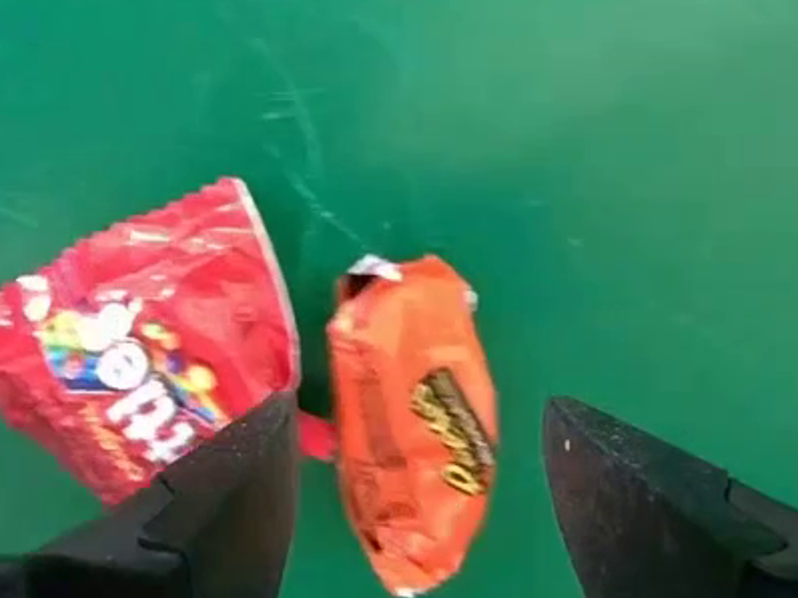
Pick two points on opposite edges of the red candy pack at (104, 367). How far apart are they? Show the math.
Real size ≈ 6.7 cm
Edge pixels: (8, 422), (277, 271)
Apparent size = sqrt((277 - 8)^2 + (422 - 271)^2) = 308 px
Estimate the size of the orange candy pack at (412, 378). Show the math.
Real size ≈ 7.2 cm
Edge pixels: (403, 264), (430, 588)
Apparent size = sqrt((430 - 403)^2 + (588 - 264)^2) = 325 px
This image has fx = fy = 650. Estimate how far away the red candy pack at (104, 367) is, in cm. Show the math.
Depth = focal length * real size / apparent size = 650 * 6.7 / 308 = 14.1 cm
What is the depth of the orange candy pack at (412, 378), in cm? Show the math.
Depth = focal length * real size / apparent size = 650 * 7.2 / 325 = 14.4 cm
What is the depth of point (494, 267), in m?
0.154
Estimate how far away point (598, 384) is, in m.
0.166
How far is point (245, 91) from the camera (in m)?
0.136
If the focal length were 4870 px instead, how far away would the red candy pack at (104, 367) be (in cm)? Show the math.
Depth = focal length * real size / apparent size = 4870 * 6.7 / 308 = 105.9 cm
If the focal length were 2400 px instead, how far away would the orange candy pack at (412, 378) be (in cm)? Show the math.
Depth = focal length * real size / apparent size = 2400 * 7.2 / 325 = 53.2 cm
